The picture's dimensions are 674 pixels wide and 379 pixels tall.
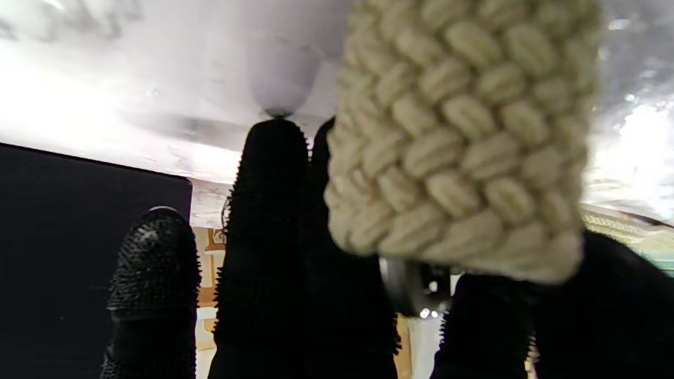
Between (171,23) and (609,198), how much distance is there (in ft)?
0.631

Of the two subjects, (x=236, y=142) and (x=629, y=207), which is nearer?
(x=236, y=142)

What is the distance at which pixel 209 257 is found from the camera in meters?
0.641

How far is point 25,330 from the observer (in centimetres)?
13.4

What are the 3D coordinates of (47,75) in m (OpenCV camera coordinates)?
(-0.059, -0.023, 0.082)

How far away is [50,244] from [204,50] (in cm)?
11.7

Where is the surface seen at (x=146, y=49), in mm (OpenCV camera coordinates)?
(-33, -24, 70)

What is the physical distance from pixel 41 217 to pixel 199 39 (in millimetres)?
117

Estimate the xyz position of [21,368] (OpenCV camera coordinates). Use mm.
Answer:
(-111, 63, 132)

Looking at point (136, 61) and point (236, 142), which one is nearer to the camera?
point (136, 61)

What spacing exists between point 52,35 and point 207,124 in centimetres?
4.4

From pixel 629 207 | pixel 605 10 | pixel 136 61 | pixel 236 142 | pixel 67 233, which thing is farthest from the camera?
pixel 629 207

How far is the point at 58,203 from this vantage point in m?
0.144

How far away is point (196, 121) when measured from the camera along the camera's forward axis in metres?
0.106

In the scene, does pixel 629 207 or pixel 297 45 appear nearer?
pixel 297 45

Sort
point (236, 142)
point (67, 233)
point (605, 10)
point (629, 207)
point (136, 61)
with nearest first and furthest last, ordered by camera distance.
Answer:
point (605, 10) → point (136, 61) → point (236, 142) → point (67, 233) → point (629, 207)

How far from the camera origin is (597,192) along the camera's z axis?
168mm

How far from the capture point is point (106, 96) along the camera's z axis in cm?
9.2

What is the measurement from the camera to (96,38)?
2.64 inches

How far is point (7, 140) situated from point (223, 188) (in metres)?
0.090

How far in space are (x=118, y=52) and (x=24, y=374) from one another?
0.424ft

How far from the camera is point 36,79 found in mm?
83

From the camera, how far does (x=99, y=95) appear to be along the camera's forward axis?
91 mm
